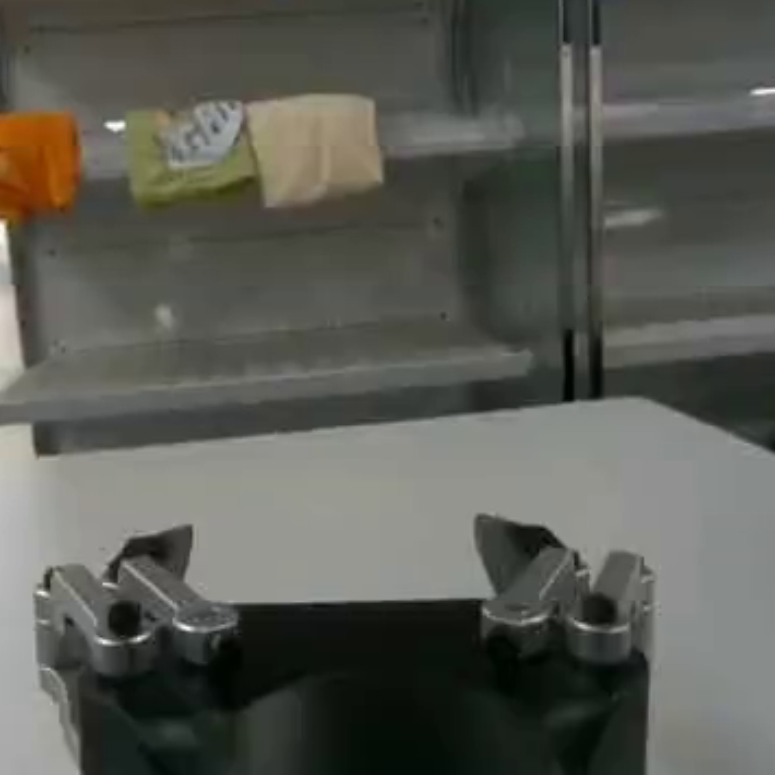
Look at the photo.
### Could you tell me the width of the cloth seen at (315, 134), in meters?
0.186 m.

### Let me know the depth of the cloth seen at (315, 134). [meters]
1.093 m.

